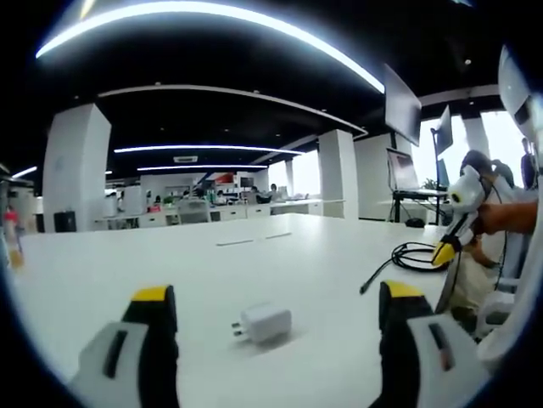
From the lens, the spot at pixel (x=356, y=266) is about 33 centimetres away.
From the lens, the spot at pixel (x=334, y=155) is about 450 centimetres away.
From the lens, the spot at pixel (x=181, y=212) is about 206 centimetres away.
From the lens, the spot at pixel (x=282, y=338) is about 16 centimetres away.
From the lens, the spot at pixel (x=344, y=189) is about 436 centimetres away.
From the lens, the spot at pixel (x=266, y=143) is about 545 centimetres away.
